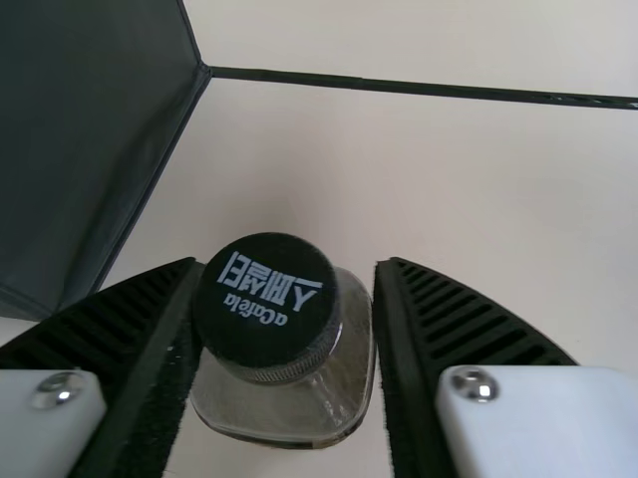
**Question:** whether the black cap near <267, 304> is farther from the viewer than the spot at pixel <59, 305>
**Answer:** no

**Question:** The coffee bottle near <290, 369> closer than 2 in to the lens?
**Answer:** no

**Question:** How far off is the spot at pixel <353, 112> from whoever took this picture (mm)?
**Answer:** 360 mm

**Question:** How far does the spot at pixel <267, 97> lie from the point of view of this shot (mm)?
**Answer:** 381 mm

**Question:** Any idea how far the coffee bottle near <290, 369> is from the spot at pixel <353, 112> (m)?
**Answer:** 0.305 m

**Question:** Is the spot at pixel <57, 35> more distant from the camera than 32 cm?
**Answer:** no

